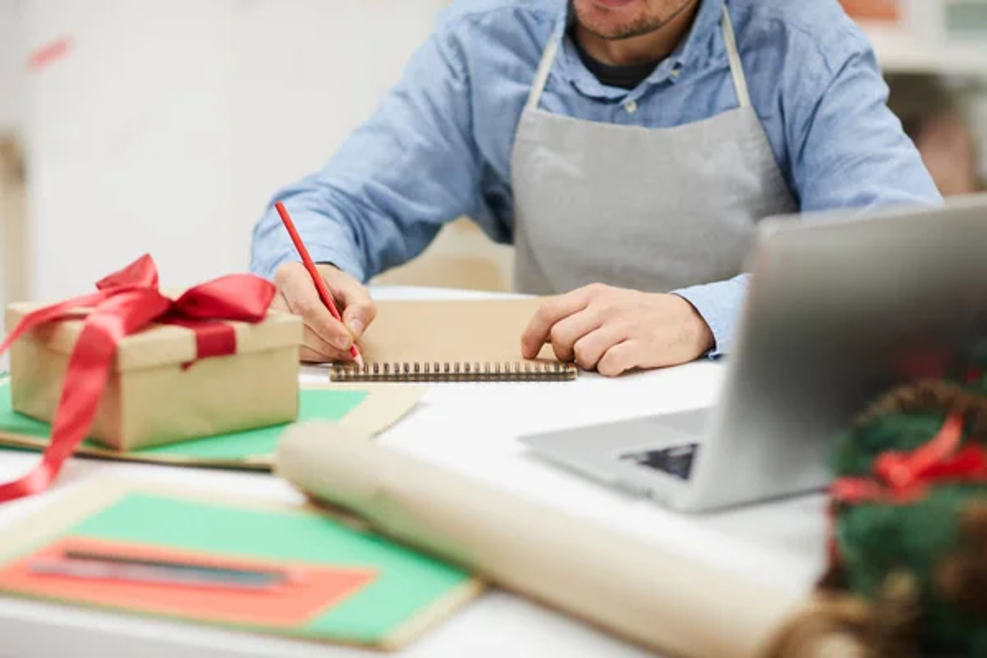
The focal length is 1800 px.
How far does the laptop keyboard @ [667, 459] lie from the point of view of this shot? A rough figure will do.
4 feet

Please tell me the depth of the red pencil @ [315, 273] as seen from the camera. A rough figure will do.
6 feet

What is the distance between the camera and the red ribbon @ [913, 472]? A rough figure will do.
3 feet

